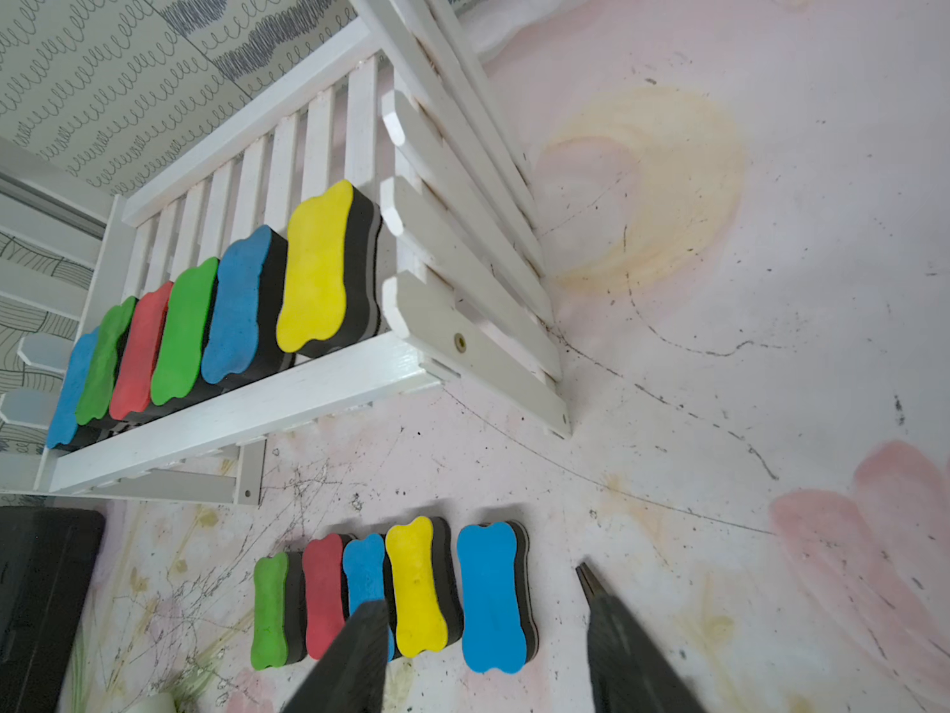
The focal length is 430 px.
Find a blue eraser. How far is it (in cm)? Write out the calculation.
Location: (499, 628)
Edge pixels: (463, 600), (527, 596)
Size in pixels = sqrt((527 - 463)^2 + (600 - 596)^2) = 64 px
Physical size ≈ 3.6 cm
Depth = focal length * physical size / size in pixels = 430 * 3.6 / 64 = 24.2 cm
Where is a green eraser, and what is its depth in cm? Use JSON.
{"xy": [278, 646], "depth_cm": 29.9}
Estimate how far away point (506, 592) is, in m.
0.235
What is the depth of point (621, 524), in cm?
23.6
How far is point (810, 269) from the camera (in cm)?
22.7
